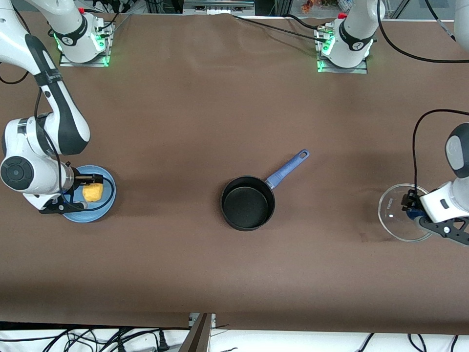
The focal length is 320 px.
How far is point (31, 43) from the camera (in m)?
0.63
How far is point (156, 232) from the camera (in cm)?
104.8
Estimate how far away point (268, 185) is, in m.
1.03
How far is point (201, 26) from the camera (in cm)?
130.6
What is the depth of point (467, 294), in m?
0.99
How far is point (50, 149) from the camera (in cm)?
70.5
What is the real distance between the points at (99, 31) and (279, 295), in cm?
118.7
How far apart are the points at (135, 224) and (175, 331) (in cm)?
35.1
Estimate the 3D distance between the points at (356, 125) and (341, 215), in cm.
34.7
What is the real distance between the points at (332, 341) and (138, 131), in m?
0.93
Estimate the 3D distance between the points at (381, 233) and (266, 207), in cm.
38.1
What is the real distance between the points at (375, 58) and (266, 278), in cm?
95.2
